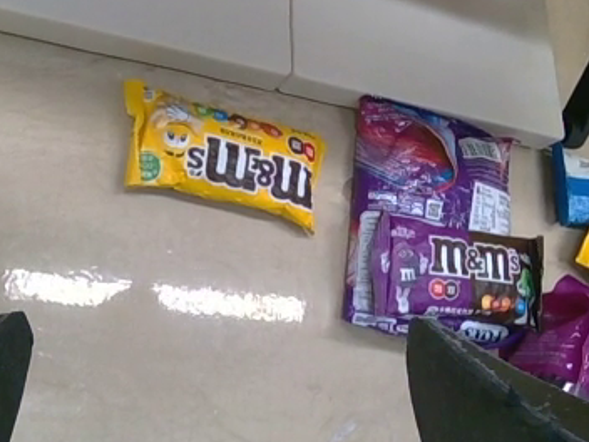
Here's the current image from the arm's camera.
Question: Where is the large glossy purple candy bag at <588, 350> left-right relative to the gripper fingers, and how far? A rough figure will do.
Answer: About 212 millimeters to the right.

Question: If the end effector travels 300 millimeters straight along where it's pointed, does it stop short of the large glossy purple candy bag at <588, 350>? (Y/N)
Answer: N

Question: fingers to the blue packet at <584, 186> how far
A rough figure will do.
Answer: I estimate 431 millimeters.

